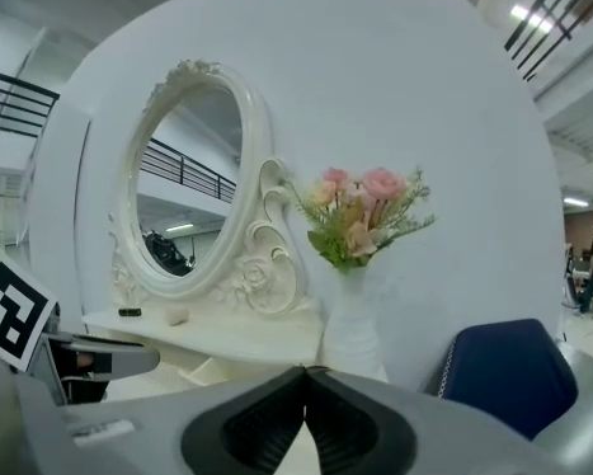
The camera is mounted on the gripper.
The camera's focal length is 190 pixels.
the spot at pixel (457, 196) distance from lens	32.0 cm
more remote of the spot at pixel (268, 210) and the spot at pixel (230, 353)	the spot at pixel (268, 210)
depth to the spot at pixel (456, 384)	22.6 cm
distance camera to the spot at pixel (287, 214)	39.2 cm
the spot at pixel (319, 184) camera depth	24.0 cm
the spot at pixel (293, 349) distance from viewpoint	24.2 cm
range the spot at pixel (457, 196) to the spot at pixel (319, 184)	30.8 cm
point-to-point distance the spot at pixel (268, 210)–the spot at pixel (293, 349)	26.1 cm
